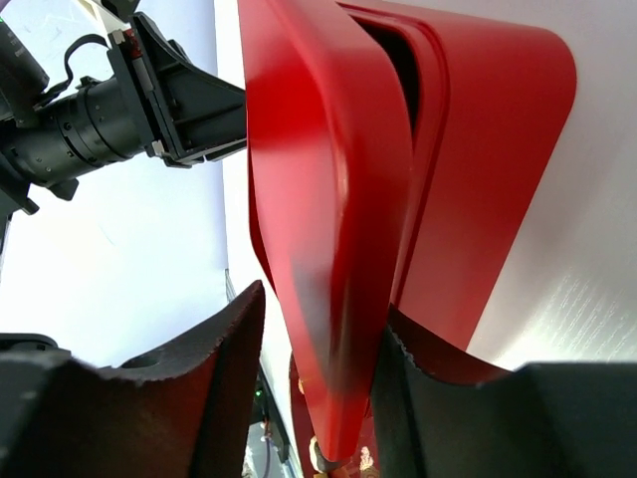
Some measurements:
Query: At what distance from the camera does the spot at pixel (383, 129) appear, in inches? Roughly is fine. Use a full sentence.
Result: Seen from the camera, the spot at pixel (383, 129) lies at a depth of 3 inches.
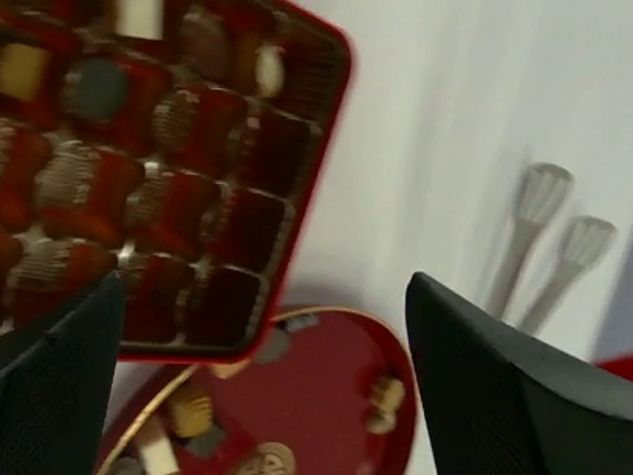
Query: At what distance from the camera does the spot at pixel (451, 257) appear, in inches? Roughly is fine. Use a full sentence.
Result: Seen from the camera, the spot at pixel (451, 257) lies at a depth of 21 inches.
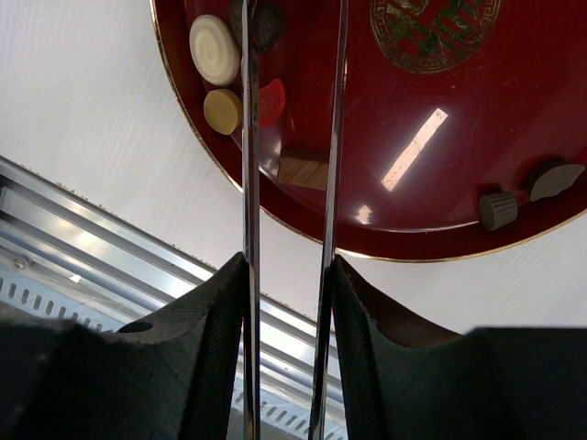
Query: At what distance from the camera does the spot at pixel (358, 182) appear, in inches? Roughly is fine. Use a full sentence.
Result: Seen from the camera, the spot at pixel (358, 182) lies at a depth of 10 inches.
